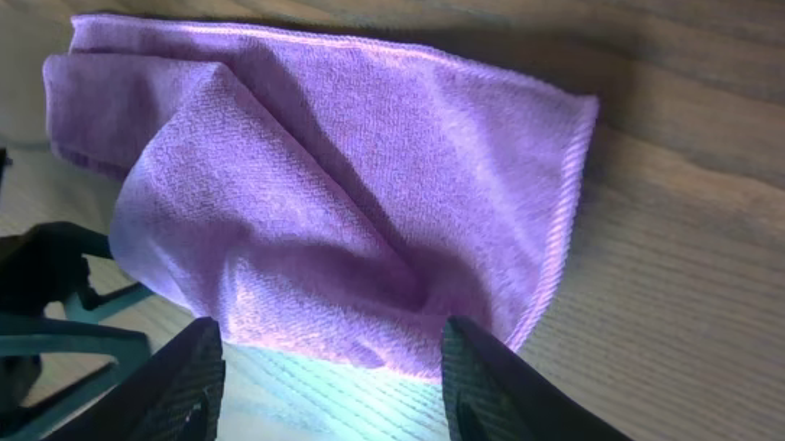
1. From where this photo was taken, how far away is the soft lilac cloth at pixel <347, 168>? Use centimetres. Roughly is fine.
22 cm
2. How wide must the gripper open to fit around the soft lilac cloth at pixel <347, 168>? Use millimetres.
143 mm
